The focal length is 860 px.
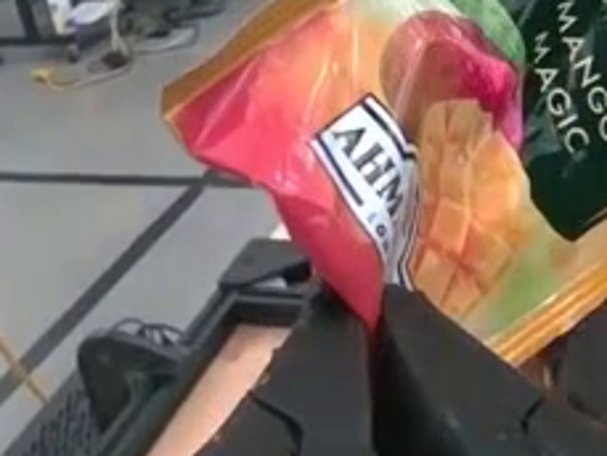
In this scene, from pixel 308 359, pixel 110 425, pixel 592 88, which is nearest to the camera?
pixel 308 359

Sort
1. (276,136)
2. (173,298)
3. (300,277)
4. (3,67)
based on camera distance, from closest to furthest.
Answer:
(276,136) < (300,277) < (173,298) < (3,67)

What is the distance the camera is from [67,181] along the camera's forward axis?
3.056m

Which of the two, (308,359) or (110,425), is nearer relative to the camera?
(308,359)

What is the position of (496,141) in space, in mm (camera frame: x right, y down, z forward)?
(28, -13, 124)

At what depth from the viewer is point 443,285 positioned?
0.125 m

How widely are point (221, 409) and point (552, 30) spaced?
0.434 m

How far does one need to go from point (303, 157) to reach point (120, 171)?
3.039m

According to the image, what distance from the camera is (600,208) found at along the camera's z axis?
0.131m

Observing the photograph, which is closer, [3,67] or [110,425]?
[110,425]

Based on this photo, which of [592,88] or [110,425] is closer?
[592,88]

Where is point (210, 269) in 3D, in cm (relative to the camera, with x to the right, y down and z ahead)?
(-25.7, 11.0, 238.1)

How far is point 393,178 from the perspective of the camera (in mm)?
113

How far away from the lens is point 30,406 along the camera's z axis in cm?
198.2

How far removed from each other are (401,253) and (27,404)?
2.028 metres

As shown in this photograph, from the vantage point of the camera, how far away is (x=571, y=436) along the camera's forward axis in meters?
0.069

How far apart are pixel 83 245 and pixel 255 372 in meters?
2.152

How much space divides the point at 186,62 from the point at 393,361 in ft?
13.246

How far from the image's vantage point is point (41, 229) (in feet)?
9.084

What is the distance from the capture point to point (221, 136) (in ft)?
0.346

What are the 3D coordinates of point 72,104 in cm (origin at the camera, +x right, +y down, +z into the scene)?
(-102.4, -54.9, 375.3)

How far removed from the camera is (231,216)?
103.33 inches

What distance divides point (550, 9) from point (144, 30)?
179.25 inches
